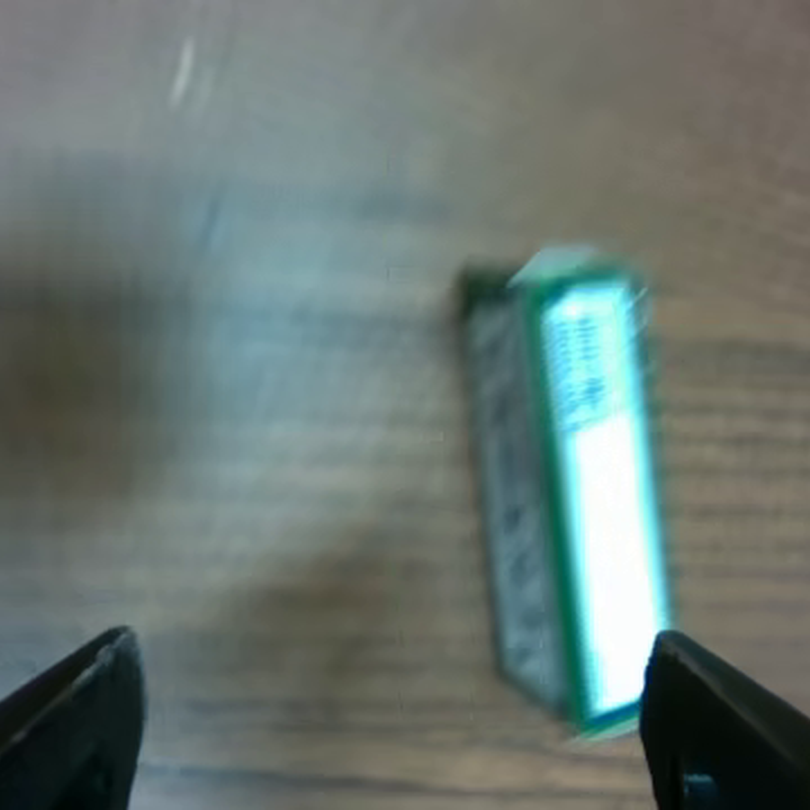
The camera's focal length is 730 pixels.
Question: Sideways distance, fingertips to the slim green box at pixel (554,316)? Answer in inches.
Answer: Right 1.3 in.

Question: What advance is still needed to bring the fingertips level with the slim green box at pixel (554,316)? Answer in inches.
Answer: Approx. 2.7 in.

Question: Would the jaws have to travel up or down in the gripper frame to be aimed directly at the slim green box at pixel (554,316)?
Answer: Up.

